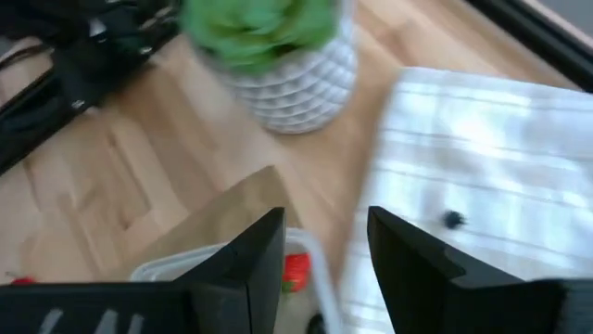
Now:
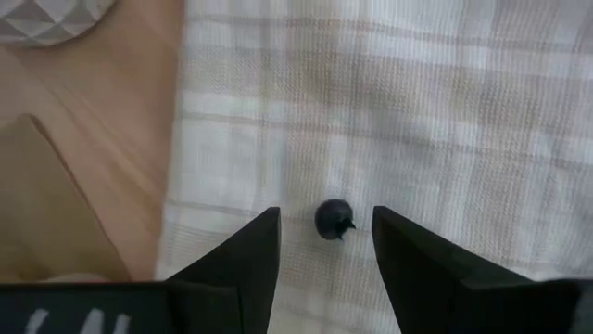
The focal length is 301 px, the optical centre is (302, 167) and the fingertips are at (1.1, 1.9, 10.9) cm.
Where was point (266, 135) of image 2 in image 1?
[416, 181]
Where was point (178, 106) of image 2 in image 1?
[372, 165]
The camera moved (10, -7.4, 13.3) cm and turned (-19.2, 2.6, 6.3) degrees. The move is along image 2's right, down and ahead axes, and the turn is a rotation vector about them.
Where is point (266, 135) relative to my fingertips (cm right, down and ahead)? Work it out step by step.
In image 1: (416, 181)
Lens distortion: small
Corrected for the turn = (416, 181) rotated by (19.2, -2.6, -6.3) degrees = (401, 66)
Parallax in x = 401 - 266 = 135 px
Pixels from centre = 401 - 302 = 99 px
Depth = (focal length * move right - pixels from centre * move ahead) / parallax = (301 * 10 - 99 * 13.3) / 135 = (3010 - 1316.7) / 135 = 1693.3 / 135 = 12.5 cm
Right of the camera = (x - centre x) * depth / focal length = (266 - 302) * 12.5 / 301 = -1.5 cm
Down from the camera = (y - centre y) * depth / focal length = (135 - 167) * 12.5 / 301 = -1.3 cm
From the fingertips = (right, down, depth) - fingertips = (-1.5, -1.3, 12.5) - (1.1, 1.9, 10.9) = (-2.6, -3.2, 1.6) cm
Between the fingers? no
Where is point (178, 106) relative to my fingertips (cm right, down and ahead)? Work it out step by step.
In image 1: (372, 165)
Lens distortion: small
Corrected for the turn = (372, 165) rotated by (19.2, -2.6, -6.3) degrees = (355, 53)
Parallax in x = 355 - 178 = 177 px
Pixels from centre = 355 - 302 = 53 px
Depth = (focal length * move right - pixels from centre * move ahead) / parallax = (301 * 10 - 53 * 13.3) / 177 = (3010 - 704.9) / 177 = 2305.1 / 177 = 13.0 cm
Right of the camera = (x - centre x) * depth / focal length = (178 - 302) * 13.0 / 301 = -5.4 cm
Down from the camera = (y - centre y) * depth / focal length = (106 - 167) * 13.0 / 301 = -2.6 cm
From the fingertips = (right, down, depth) - fingertips = (-5.4, -2.6, 13.0) - (1.1, 1.9, 10.9) = (-6.5, -4.5, 2.1) cm
Between the fingers? no
